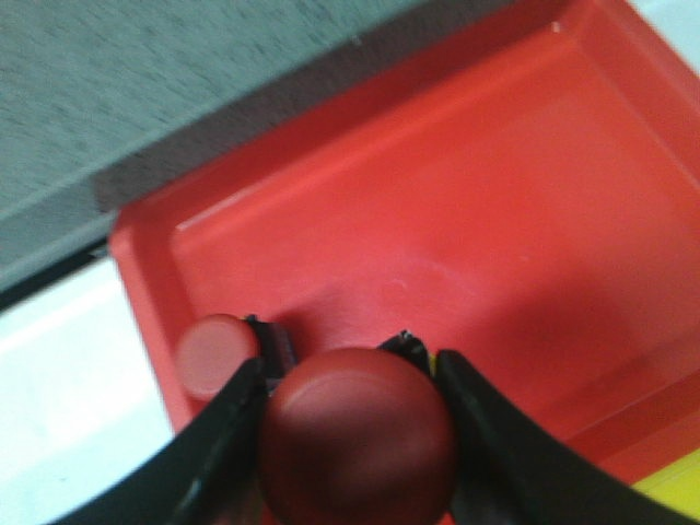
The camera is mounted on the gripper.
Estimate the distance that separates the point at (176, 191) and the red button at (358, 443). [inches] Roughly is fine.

10 inches

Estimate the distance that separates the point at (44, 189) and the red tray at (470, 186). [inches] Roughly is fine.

9 inches

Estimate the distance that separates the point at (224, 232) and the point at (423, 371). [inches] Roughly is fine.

10 inches

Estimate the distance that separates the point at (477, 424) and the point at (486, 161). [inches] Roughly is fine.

10 inches

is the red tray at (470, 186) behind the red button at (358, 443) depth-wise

yes

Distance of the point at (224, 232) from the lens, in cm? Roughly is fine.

34 centimeters

